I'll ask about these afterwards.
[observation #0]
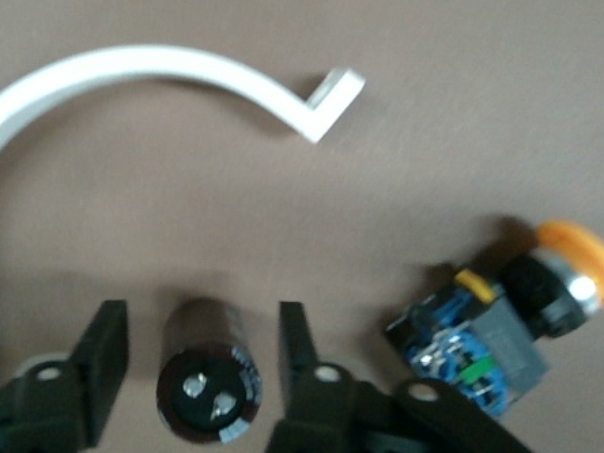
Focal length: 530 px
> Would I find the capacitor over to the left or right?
left
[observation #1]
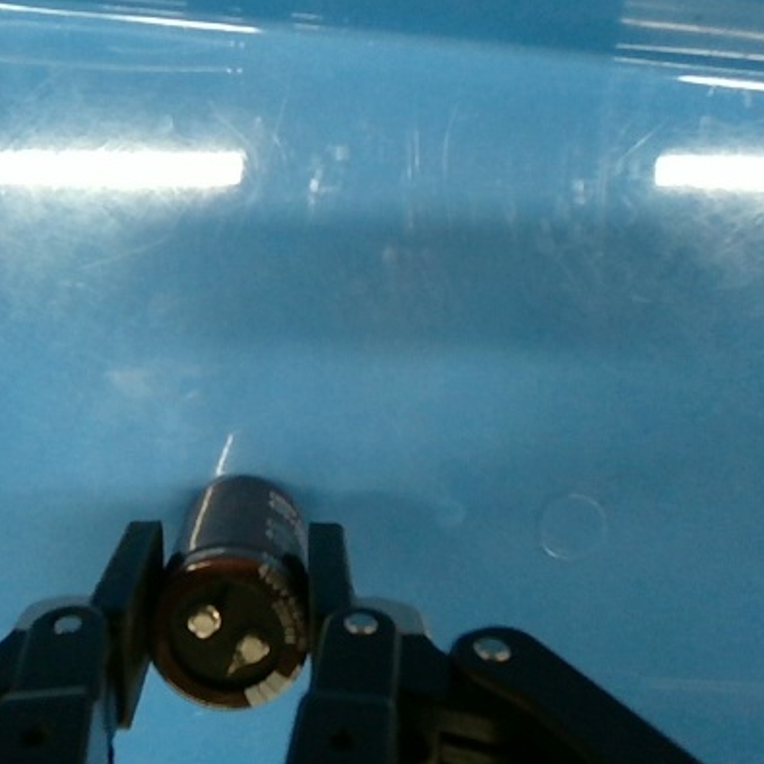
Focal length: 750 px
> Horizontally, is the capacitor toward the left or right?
left
